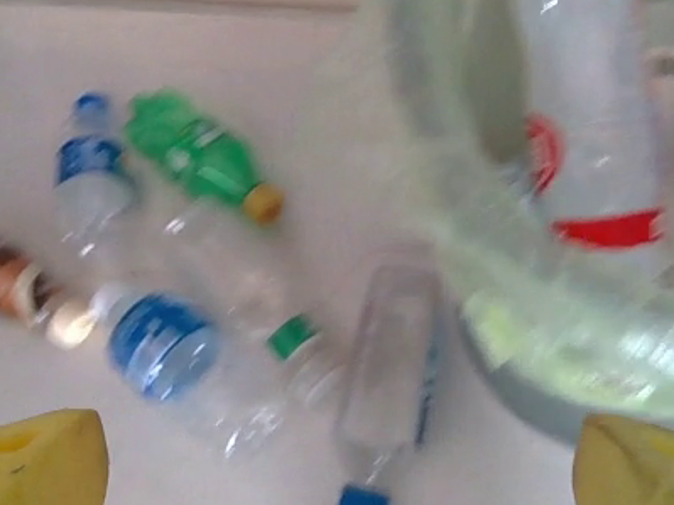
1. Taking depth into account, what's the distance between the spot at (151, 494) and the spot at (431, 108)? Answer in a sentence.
Measured in 3D, the distance from the spot at (151, 494) to the spot at (431, 108) is 360 millimetres.
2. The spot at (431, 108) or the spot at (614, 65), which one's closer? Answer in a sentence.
The spot at (614, 65) and the spot at (431, 108) differ in depth, and the closer of them is the spot at (431, 108).
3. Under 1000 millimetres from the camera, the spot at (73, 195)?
Yes
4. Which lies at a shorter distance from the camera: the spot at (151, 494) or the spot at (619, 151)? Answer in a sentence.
The spot at (151, 494) and the spot at (619, 151) differ in depth, and the closer of them is the spot at (619, 151).
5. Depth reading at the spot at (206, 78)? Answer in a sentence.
The z-distance from the camera to the spot at (206, 78) is 619 millimetres.
